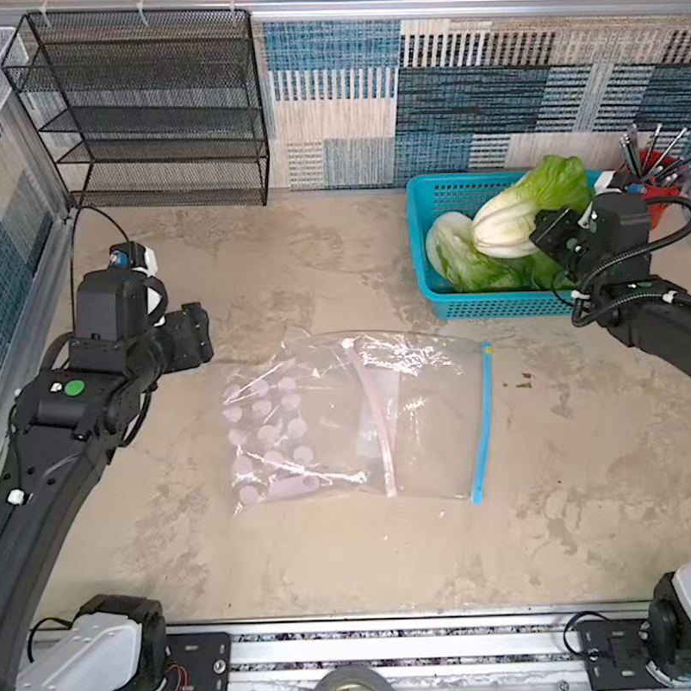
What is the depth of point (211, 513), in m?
0.860
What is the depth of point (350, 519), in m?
0.853
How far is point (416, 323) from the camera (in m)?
1.051
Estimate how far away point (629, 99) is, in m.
1.128
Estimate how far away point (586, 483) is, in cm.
88.5
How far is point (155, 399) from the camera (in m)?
0.682
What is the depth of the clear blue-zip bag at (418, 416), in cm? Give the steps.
Real size ≈ 24.5 cm
Edge pixels: (415, 498), (421, 334)
Size in the image = √((421 − 415)² + (498 − 334)²) = 164 px
Focal length ≈ 650 px
Depth = focal length × real size / size in the image = 650 × 24.5 / 164 = 97.1 cm
